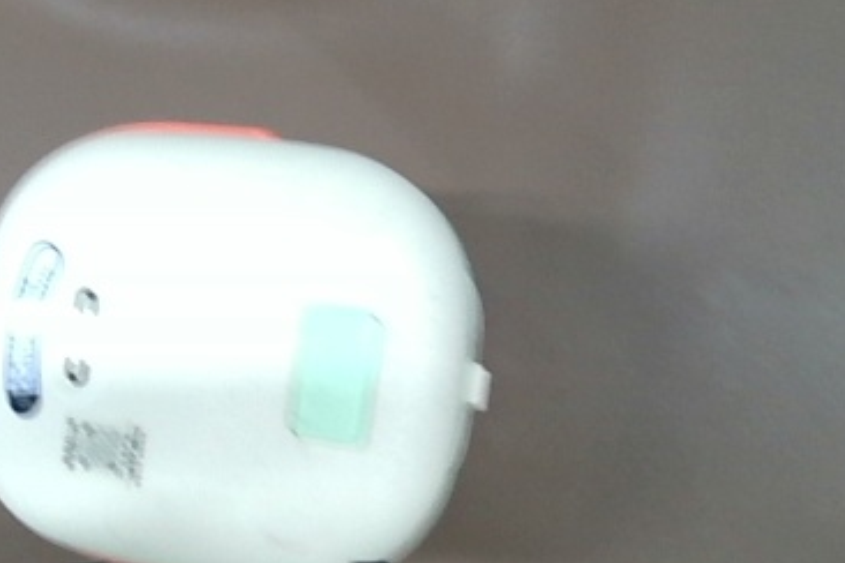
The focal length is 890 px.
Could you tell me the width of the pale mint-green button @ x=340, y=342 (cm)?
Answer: 2.9 cm
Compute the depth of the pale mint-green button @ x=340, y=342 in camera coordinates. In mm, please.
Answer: 307 mm
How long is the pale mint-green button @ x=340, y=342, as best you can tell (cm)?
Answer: 4.7 cm
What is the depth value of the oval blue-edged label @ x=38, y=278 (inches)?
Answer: 13.0 in
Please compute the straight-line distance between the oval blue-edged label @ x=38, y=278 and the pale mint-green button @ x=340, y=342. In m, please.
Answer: 0.115 m
